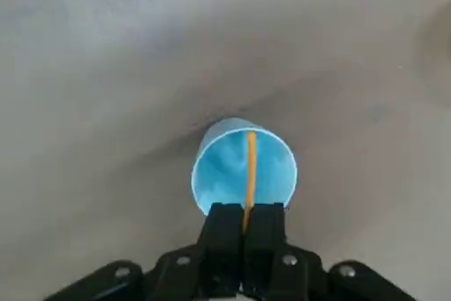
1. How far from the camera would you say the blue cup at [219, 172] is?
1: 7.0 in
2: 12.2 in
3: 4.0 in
2
